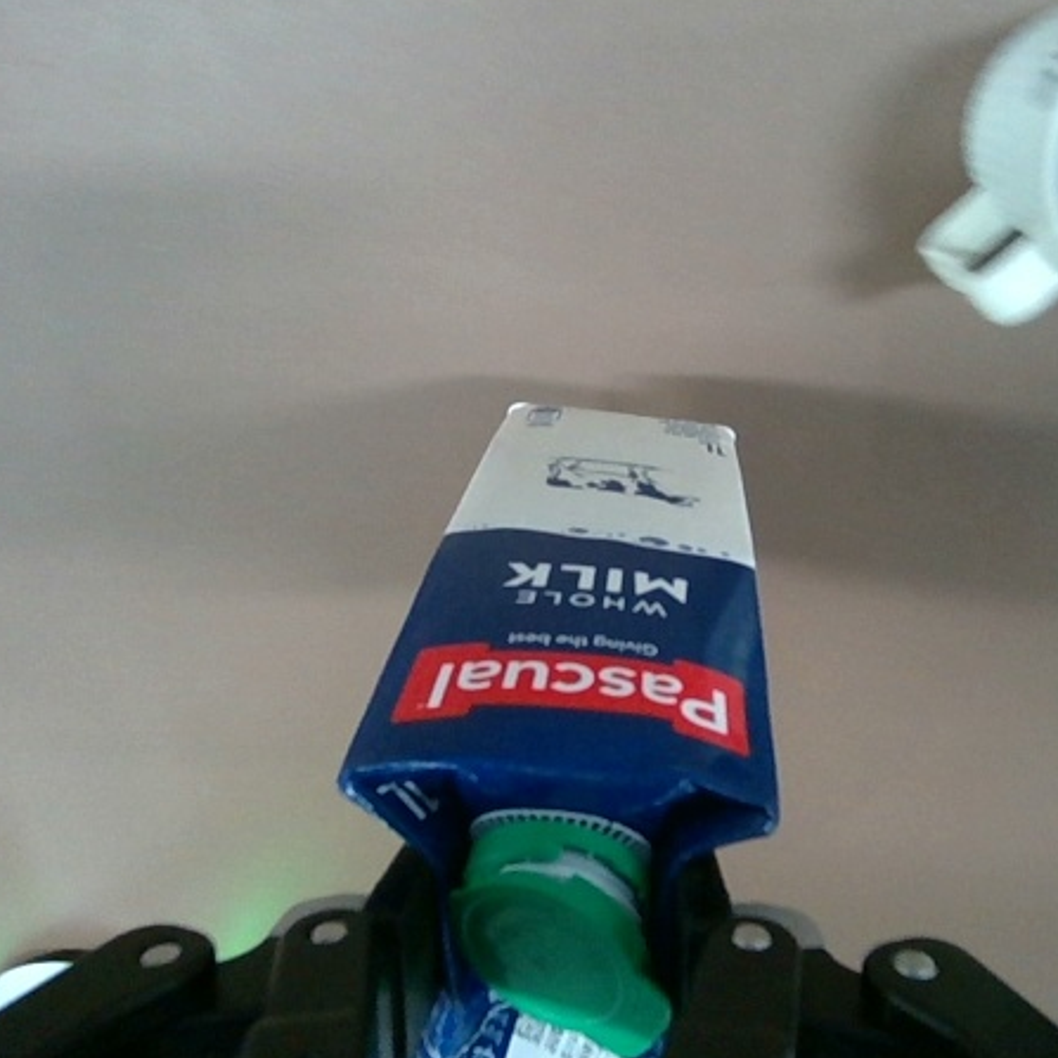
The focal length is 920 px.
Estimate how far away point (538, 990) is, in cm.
13.2
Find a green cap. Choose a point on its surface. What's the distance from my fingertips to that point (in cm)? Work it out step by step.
Where the fingertips would meet: pixel (562, 894), depth ≈ 16.4 cm
Green cap: pixel (547, 902), depth ≈ 12.4 cm
Forward = object depth - fingertip depth = 12.4 - 16.4 = -4.0 cm
Right of the fingertips ≈ 0.0 cm
Down from the fingertips ≈ -1.4 cm
Total distance = sqrt(forward^2 + right^2 + down^2) = sqrt((-4.0)^2 + 0.0^2 + (-1.4)^2) = 4.2 cm
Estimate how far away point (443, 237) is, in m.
0.354
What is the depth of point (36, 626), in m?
0.456
